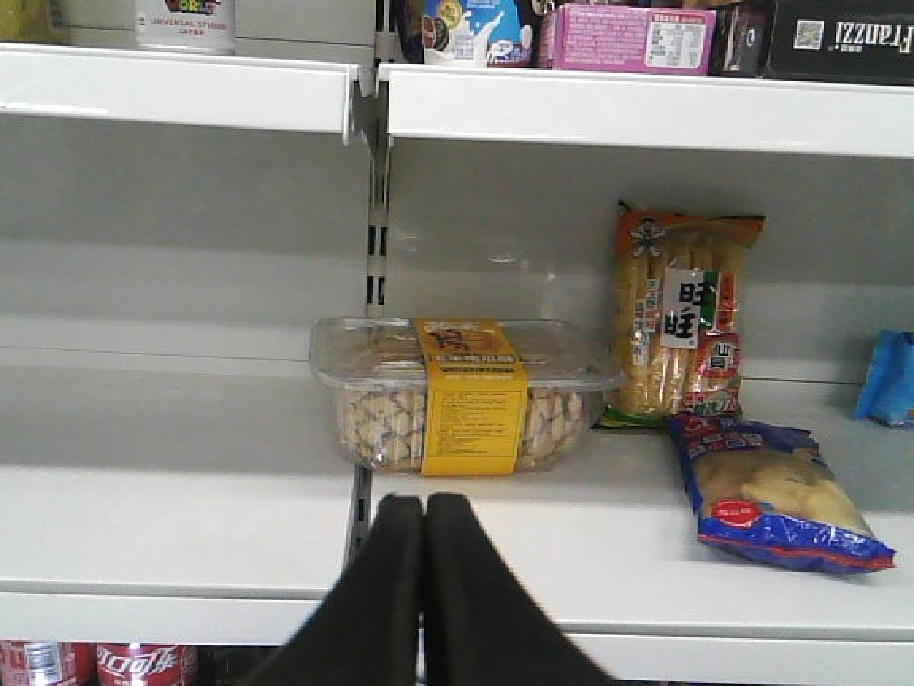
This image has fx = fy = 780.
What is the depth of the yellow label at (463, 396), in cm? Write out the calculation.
Physical size ≈ 7.0 cm
Edge pixels: (429, 396), (526, 396)
Apparent size = 526 − 429 = 97 px
Depth = focal length × physical size ÷ apparent size = 780 × 7.0 ÷ 97 = 56.3 cm
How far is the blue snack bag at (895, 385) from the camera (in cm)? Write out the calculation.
Physical size ≈ 9.0 cm
Edge pixels: (892, 426), (901, 333)
Apparent size = √((901 − 892)² + (426 − 333)²) = 93 px
Depth = focal length × physical size ÷ apparent size = 780 × 9.0 ÷ 93 = 75.5 cm
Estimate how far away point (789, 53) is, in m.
0.38
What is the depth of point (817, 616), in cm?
46.8
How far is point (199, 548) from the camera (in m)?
0.50
